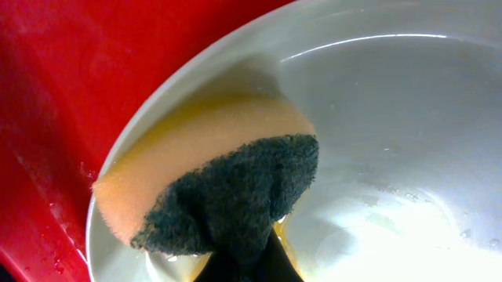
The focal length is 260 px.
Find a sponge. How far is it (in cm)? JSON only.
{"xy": [212, 176], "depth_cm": 7.2}
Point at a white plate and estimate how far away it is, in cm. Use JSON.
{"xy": [384, 66], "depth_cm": 7.2}
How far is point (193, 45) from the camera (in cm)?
7.4
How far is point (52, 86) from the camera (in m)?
0.080
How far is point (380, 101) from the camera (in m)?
0.075
